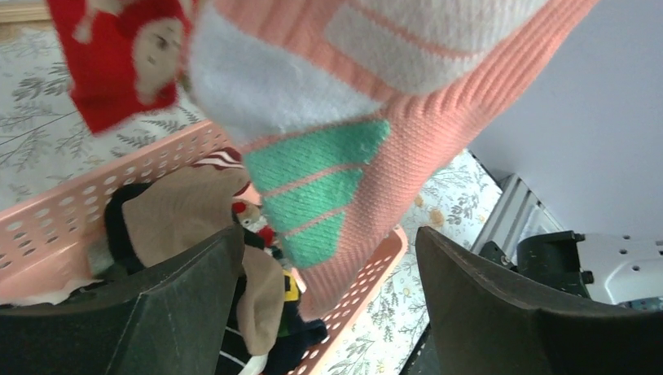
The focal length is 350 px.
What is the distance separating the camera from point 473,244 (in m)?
0.527

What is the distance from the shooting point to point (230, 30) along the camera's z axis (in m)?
0.071

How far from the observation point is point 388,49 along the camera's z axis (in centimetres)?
7.2

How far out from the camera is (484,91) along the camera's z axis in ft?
0.285

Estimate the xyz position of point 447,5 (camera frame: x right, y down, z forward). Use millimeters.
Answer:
(22, -34, 65)

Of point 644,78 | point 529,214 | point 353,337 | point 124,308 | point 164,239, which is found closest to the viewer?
point 124,308

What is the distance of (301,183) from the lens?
0.306 ft

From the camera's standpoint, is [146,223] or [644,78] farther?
[644,78]

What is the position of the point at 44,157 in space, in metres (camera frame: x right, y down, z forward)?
(-0.248, -0.026, 0.302)

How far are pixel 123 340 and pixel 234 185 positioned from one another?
9.72 inches

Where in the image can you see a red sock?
(119,54)

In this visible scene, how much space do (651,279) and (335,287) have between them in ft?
1.172

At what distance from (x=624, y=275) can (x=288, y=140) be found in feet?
1.262

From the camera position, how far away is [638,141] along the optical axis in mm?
550

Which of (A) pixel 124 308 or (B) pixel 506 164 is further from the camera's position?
(B) pixel 506 164

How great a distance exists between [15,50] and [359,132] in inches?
16.04

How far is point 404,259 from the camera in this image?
1.465 ft

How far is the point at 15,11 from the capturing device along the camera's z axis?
1.096 ft
